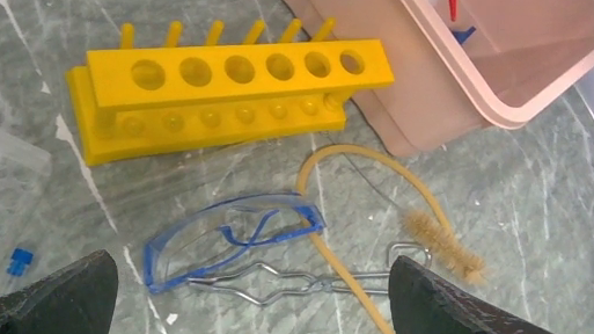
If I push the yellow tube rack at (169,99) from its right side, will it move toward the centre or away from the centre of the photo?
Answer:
away from the centre
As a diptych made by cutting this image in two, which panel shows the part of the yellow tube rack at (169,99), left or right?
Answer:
left
